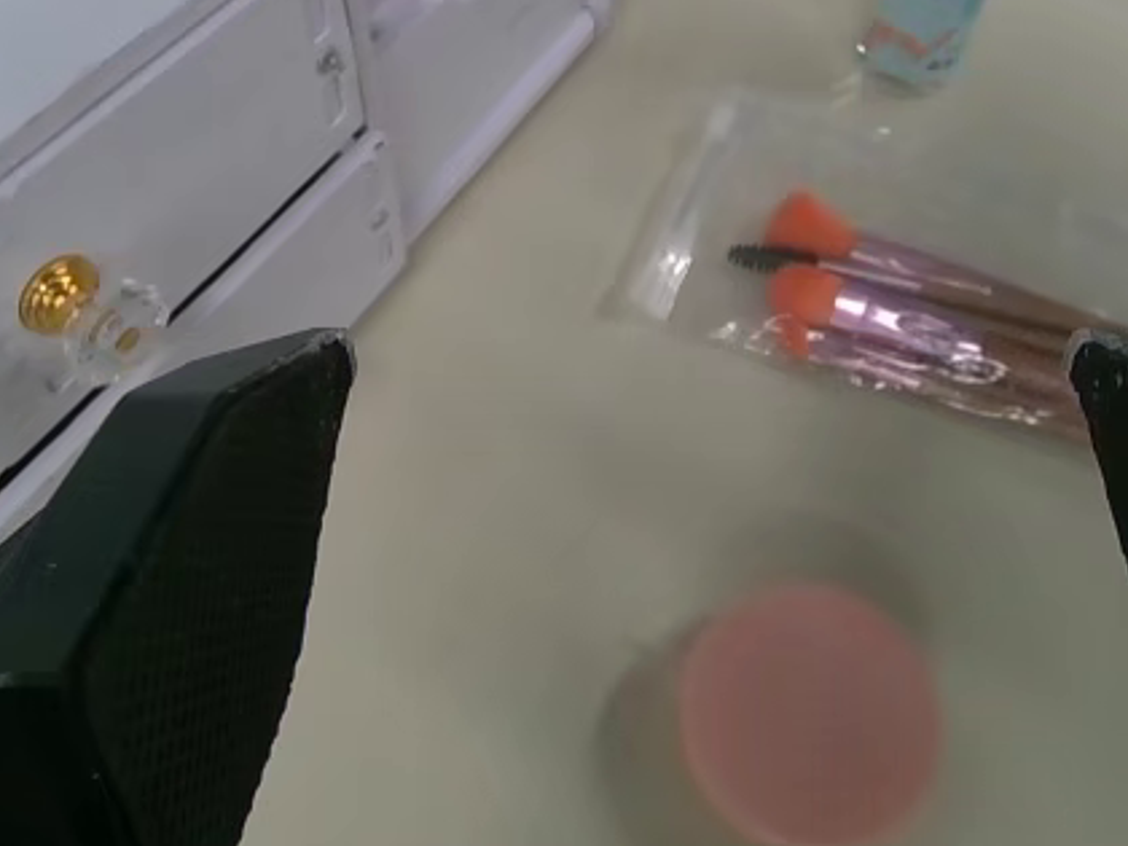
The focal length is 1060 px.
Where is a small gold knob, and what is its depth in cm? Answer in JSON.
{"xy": [63, 286], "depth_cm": 17.0}
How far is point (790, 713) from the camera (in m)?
0.21
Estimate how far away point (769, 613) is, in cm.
22.9
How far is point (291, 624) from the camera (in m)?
0.08
